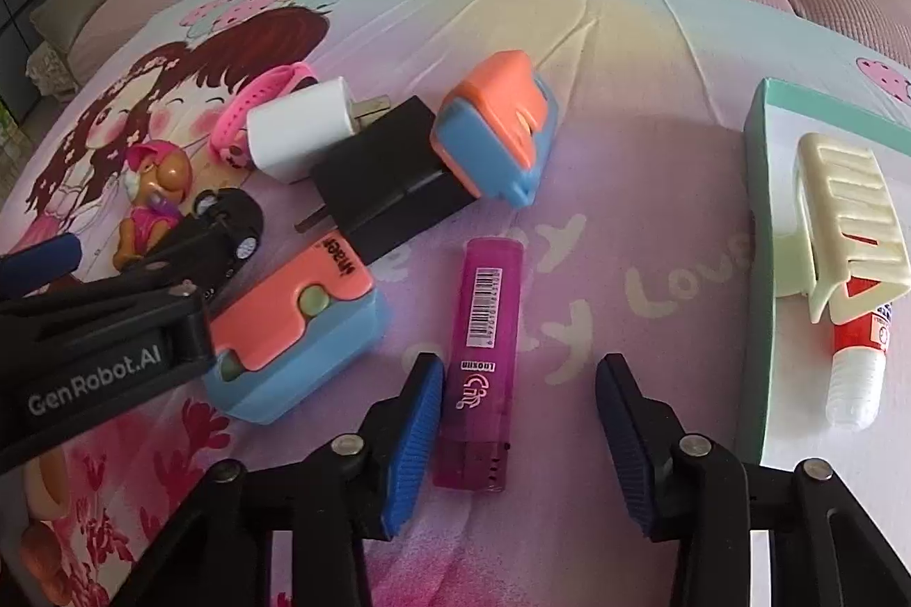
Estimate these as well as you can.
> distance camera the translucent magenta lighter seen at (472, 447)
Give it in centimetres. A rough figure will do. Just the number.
11
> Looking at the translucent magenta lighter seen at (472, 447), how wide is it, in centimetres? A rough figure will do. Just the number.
2
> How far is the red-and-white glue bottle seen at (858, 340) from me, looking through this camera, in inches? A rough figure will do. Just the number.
4
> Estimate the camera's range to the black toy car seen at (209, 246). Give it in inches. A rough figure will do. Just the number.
5
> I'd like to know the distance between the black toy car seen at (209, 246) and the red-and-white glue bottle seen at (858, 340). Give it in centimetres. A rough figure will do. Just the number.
22
